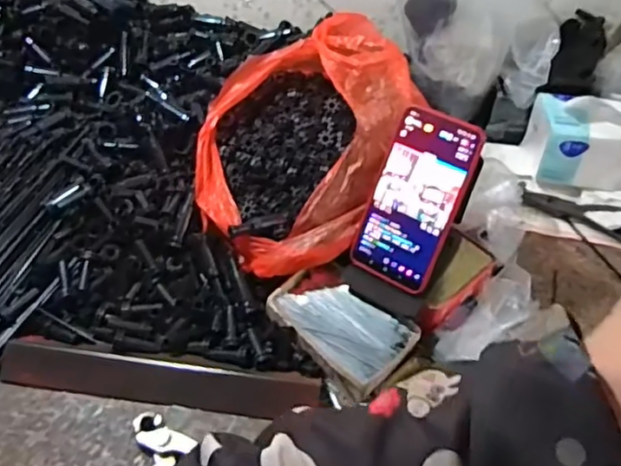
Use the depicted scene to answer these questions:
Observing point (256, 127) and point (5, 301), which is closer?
point (5, 301)

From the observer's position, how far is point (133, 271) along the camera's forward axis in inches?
23.24

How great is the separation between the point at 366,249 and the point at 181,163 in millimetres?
242

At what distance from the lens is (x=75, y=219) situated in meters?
0.61

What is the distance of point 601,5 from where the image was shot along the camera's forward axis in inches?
29.62

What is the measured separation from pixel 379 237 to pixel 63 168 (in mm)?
367

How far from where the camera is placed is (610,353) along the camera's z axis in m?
0.29

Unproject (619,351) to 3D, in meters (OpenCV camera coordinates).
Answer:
(0.146, 0.053, 0.285)

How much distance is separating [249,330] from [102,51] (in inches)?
19.75

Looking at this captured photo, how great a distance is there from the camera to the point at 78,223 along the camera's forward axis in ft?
2.01

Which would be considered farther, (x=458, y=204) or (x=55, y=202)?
(x=55, y=202)

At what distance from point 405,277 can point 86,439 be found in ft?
1.03

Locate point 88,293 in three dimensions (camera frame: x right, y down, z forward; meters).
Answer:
(-0.224, 0.056, 0.591)

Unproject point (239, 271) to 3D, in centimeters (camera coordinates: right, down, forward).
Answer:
(-7.2, 3.4, 59.4)

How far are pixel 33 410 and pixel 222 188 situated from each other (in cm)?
26.2

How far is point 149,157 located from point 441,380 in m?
0.45

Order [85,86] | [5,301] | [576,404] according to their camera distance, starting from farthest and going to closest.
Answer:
[85,86], [5,301], [576,404]

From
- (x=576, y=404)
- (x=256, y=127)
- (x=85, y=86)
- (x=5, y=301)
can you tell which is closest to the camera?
(x=576, y=404)

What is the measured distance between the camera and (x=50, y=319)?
57.6cm

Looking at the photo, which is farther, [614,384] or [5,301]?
[5,301]

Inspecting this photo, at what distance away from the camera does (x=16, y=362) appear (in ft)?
1.84

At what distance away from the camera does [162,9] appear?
0.82 meters

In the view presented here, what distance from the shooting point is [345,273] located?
1.907ft
